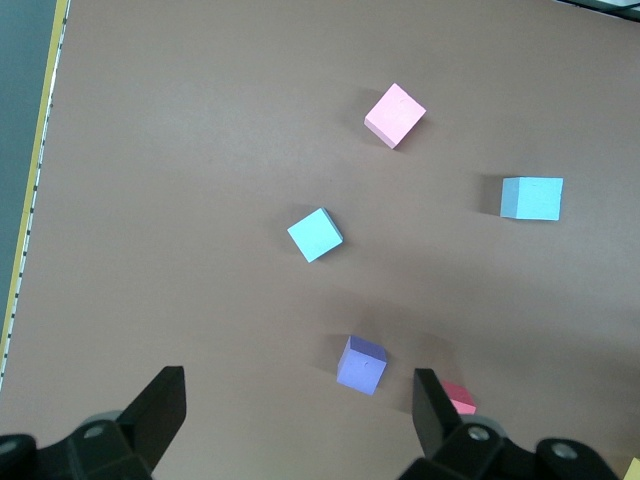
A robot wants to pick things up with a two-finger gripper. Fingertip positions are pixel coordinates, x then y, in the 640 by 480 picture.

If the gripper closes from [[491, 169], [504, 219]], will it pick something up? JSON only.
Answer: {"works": false, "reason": "slips"}

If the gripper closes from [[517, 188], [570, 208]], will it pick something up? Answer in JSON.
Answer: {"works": false, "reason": "finger_hits_object"}

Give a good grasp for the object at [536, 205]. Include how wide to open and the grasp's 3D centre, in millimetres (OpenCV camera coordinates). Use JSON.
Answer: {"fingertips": [[512, 223], [539, 173]], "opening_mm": 83, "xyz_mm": [303, -68, 575]}

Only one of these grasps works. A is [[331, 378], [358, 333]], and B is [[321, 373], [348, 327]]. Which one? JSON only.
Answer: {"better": "A", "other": "slips"}

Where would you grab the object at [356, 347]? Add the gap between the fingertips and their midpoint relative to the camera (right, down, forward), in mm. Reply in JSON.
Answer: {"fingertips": [[337, 354], [384, 372]], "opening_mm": 82, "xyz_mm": [62, 193, 629]}

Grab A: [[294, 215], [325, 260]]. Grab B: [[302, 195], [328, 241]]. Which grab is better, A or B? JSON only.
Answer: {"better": "A", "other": "finger_hits_object"}

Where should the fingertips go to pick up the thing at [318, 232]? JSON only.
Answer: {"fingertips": [[295, 247], [338, 219]]}

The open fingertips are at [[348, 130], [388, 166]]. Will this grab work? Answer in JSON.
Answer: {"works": false, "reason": "misses"}

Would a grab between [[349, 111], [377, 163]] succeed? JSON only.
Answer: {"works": false, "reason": "slips"}

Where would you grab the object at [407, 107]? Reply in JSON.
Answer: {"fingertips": [[372, 101], [413, 136]]}

